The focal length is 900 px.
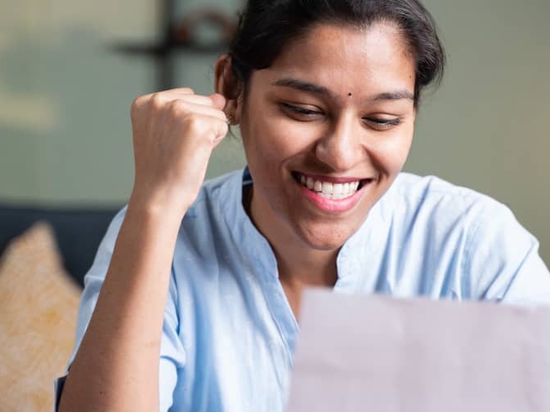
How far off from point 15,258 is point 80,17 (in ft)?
3.39

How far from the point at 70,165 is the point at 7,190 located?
0.72ft

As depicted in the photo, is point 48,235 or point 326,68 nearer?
point 326,68

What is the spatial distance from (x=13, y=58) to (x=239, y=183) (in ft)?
5.78

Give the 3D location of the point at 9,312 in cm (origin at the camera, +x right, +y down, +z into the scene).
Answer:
(-56, 23, 190)

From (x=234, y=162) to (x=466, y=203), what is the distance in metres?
1.40

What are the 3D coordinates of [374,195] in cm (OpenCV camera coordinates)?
(12, -1, 112)

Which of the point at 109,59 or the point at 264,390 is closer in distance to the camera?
the point at 264,390

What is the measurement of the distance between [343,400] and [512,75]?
2.15 m

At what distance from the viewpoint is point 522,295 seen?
111 cm

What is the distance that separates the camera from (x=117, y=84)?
278 cm

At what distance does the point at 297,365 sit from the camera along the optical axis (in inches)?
28.3

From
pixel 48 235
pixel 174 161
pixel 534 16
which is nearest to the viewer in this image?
pixel 174 161

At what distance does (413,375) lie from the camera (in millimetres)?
726

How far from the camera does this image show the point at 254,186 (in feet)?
3.89

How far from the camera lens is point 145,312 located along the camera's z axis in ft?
3.27

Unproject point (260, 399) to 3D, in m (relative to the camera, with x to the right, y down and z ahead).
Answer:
(-0.02, 0.25, 1.15)

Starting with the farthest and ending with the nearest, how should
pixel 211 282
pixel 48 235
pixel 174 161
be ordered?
pixel 48 235
pixel 211 282
pixel 174 161

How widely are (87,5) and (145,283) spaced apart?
197 cm

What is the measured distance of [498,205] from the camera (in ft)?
4.01

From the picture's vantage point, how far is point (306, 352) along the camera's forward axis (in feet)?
2.35

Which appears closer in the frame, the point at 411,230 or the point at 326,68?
the point at 326,68

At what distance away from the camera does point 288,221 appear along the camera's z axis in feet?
3.69
